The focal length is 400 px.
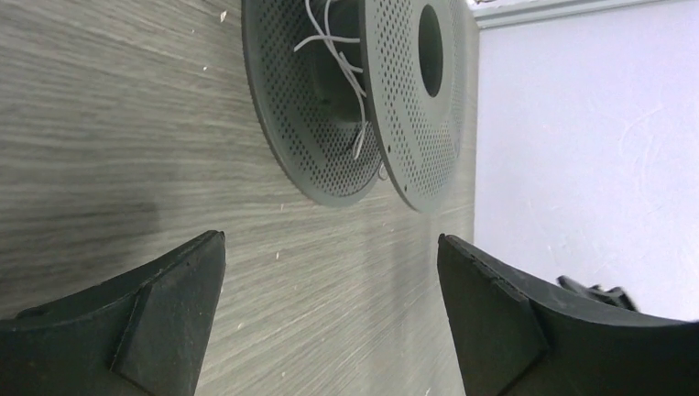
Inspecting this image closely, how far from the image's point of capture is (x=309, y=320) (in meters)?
0.251

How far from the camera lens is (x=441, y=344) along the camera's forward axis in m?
0.557

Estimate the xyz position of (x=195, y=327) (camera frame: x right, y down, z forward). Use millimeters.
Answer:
(-46, 38, 116)

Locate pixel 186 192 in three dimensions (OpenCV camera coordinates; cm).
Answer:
(-6.8, -0.3, 16.3)

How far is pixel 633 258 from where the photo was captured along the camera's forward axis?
2.189 feet

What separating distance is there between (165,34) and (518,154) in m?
0.702

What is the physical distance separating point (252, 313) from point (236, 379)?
32 mm

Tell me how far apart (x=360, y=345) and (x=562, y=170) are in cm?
56.0

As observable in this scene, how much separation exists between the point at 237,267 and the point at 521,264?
26.38 inches

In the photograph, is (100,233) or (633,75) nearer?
(100,233)

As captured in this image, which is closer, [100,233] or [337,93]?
[100,233]

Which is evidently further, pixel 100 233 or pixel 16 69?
pixel 100 233

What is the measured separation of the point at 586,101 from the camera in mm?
689

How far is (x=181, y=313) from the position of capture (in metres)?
0.105

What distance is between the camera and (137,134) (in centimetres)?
14.2

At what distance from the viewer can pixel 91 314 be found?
2.77 inches

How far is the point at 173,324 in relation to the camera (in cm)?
10.0

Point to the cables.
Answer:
(337,49)
